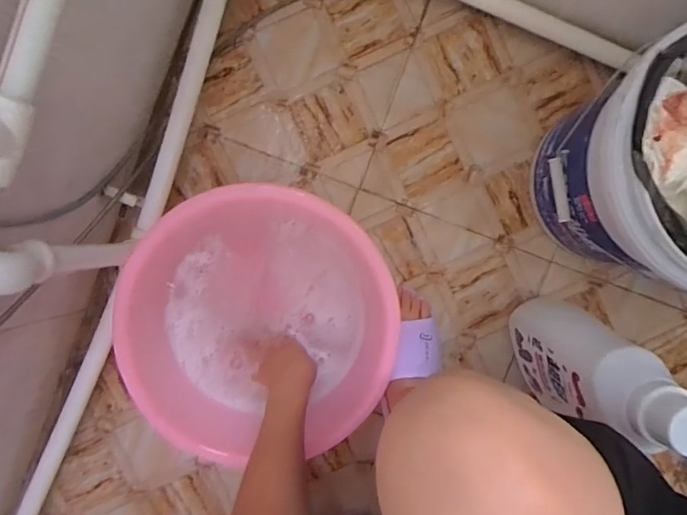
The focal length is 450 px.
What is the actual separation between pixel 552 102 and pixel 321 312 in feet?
1.485

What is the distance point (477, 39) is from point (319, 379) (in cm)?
52.9

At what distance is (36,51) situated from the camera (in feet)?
1.085

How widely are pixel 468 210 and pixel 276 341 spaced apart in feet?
1.079

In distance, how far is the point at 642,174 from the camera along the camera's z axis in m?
0.395

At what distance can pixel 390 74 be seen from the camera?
2.106 feet

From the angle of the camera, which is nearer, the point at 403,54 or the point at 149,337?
the point at 149,337

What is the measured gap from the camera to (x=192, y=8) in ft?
2.006

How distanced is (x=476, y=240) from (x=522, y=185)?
0.340 feet

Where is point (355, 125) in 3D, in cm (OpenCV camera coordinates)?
(1.7, -18.7, 64.3)

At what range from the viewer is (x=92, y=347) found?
582mm

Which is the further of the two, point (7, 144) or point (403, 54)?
point (403, 54)

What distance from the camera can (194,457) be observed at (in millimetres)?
650

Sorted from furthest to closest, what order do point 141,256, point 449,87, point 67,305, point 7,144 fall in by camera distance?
point 449,87 > point 67,305 > point 141,256 > point 7,144

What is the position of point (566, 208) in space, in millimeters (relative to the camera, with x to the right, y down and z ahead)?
(263, -58, 538)

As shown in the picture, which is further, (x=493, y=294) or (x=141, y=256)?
(x=493, y=294)

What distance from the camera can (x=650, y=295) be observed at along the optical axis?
66.5cm

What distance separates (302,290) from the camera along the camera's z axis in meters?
0.627

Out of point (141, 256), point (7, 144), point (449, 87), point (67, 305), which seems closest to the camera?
point (7, 144)

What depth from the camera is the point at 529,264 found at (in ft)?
2.163

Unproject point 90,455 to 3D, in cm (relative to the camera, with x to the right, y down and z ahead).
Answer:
(-35.9, 28.0, 64.5)

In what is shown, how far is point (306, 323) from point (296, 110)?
299mm

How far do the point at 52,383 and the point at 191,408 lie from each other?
0.618 feet
